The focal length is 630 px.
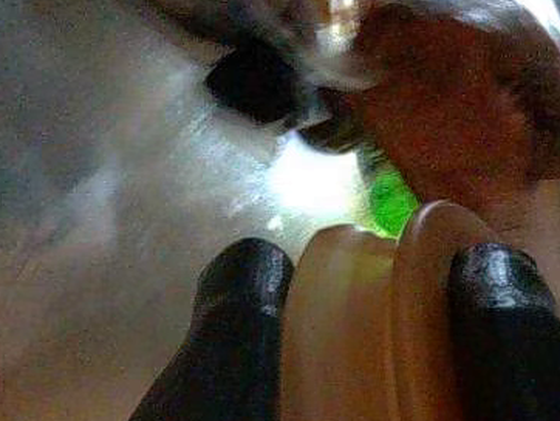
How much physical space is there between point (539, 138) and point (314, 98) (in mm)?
95

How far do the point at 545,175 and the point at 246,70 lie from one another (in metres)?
0.13

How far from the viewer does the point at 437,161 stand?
10.37 inches

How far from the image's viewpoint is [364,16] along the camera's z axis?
26.3 centimetres

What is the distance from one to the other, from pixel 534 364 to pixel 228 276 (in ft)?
0.13

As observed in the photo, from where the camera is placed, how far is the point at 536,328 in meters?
0.07

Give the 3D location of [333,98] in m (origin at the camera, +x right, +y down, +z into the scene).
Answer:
(0.024, -0.049, 0.274)

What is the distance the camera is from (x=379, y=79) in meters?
0.27

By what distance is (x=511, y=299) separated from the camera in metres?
0.07

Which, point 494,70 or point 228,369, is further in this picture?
point 494,70

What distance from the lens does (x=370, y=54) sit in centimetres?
26.5

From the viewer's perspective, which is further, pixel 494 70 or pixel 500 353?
pixel 494 70

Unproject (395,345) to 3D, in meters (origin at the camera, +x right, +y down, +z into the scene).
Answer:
(0.013, 0.016, 0.071)

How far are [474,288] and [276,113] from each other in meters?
0.18

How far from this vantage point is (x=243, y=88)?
0.816 ft

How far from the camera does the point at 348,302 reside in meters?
0.08

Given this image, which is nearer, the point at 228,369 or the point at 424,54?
the point at 228,369

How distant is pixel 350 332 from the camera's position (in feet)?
0.24

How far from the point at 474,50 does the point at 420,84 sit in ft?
0.08

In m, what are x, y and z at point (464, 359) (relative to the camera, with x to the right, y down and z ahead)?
(0.022, 0.017, 0.071)
